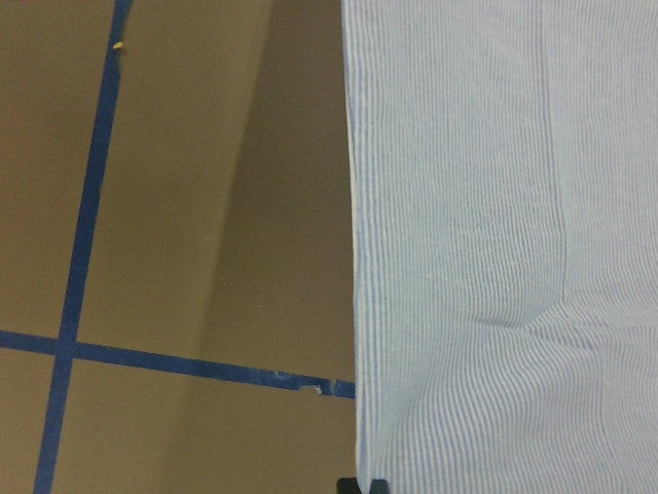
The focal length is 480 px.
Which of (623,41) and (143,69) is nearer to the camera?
(143,69)

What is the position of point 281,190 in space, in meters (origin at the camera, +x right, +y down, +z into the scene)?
(-0.028, -0.035, 0.281)

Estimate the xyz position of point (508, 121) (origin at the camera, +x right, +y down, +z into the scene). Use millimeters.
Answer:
(105, -75, 280)

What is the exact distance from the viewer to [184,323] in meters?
0.281

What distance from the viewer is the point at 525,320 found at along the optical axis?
26.4cm

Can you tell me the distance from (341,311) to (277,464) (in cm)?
10.2

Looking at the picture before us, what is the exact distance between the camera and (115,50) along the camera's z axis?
0.870 ft

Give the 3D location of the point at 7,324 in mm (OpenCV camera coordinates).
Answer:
(-182, 42, 269)

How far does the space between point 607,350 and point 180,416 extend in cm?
25.0

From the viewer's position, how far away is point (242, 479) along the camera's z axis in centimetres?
29.1

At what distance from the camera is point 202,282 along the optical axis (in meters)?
0.280

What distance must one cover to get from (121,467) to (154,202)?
0.158 meters

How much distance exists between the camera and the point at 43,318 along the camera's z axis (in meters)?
0.271

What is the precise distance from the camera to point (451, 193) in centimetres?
26.1

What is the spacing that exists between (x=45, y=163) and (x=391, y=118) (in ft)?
0.630

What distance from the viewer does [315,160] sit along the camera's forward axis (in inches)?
11.06

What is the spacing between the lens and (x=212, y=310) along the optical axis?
0.282 metres

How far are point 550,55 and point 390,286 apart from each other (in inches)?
7.17

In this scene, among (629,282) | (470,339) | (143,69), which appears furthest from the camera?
(629,282)

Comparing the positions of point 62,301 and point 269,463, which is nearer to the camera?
point 62,301

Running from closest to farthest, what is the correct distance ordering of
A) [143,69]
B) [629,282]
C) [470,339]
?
[470,339] → [143,69] → [629,282]

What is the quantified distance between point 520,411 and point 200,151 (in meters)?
0.218
